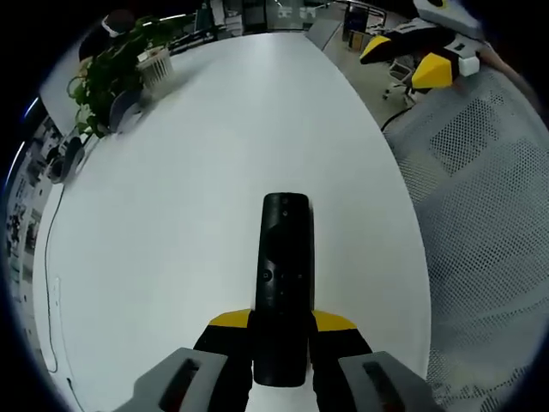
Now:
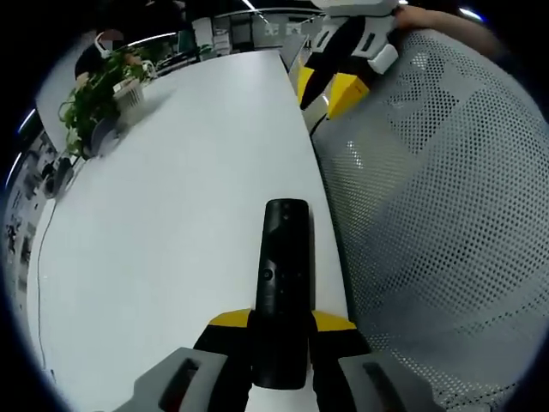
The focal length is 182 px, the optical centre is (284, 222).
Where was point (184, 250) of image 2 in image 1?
hidden
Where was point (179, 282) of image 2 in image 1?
hidden
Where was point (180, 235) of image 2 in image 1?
hidden
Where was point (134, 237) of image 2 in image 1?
[195, 234]
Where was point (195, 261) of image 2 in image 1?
hidden
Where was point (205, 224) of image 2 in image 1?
hidden
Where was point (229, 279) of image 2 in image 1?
[344, 284]
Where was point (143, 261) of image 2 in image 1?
[219, 267]
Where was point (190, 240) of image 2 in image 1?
hidden
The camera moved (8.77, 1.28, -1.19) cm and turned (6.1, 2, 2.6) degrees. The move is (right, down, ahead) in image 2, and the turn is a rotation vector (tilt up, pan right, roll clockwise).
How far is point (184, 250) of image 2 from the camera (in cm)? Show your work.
In image 1: hidden, so can't triangulate
Depth by eye ≈ 14.7 cm
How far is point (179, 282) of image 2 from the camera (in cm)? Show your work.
In image 1: hidden, so can't triangulate
Depth by eye ≈ 13.2 cm
